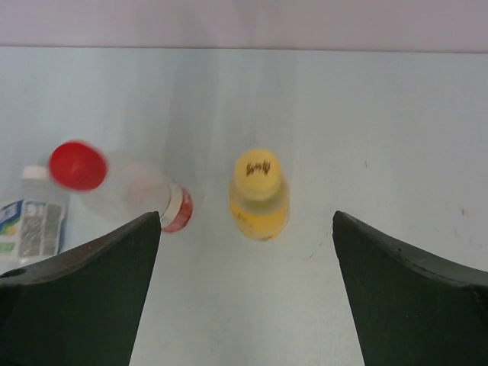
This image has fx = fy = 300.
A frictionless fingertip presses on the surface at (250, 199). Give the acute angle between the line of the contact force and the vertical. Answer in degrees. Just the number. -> 80
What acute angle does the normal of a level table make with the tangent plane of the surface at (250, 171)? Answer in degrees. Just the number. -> 78
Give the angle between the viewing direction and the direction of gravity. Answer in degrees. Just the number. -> 14
